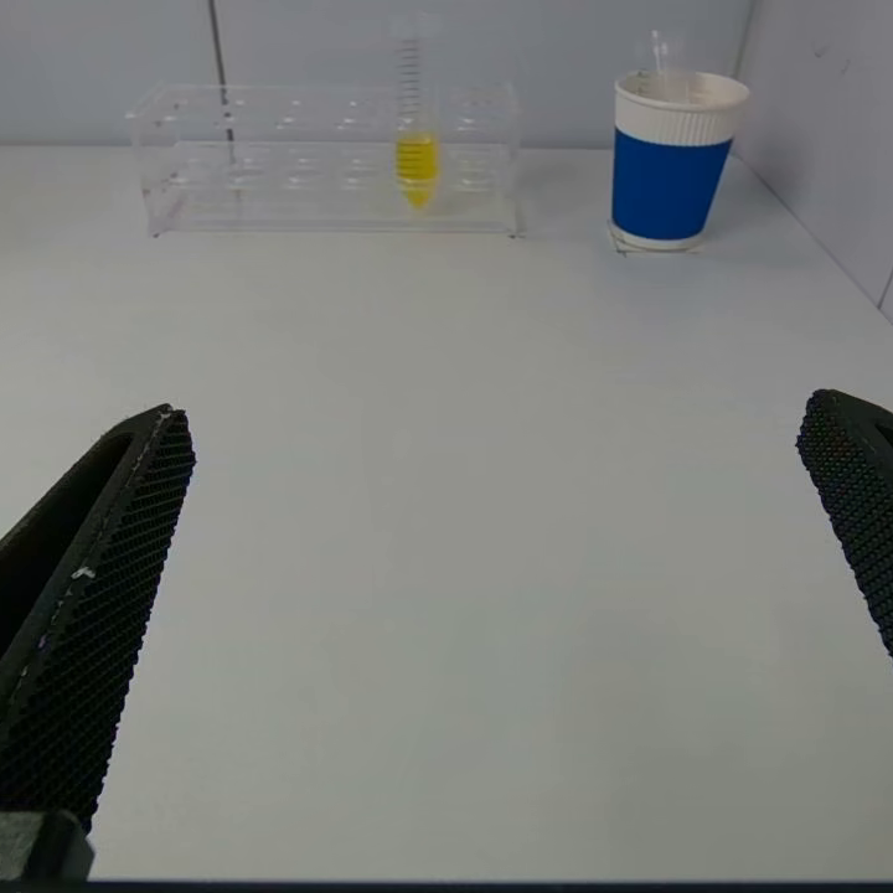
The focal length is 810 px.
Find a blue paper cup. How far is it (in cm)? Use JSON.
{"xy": [679, 107], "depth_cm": 44.1}
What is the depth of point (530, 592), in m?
0.28
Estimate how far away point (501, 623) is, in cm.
27.1
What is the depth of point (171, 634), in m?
0.27
